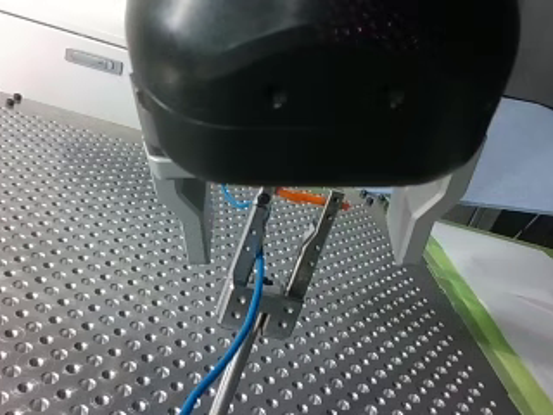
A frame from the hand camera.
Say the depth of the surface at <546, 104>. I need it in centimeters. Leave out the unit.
123.7

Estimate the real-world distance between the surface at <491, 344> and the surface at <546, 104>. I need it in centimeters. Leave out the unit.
93.7

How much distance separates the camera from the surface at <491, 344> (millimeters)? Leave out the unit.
485

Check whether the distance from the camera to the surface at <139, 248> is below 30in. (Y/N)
Y

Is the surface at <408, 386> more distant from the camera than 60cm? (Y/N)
N

